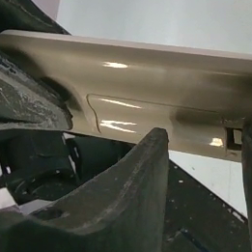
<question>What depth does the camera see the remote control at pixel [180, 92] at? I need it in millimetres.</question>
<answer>150 millimetres</answer>
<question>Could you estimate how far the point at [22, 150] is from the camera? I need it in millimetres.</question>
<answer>470 millimetres</answer>
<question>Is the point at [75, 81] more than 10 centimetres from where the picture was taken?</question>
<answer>Yes</answer>
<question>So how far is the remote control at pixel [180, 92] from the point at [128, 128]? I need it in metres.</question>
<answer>0.033 metres</answer>
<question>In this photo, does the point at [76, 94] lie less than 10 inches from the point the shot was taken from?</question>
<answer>Yes</answer>
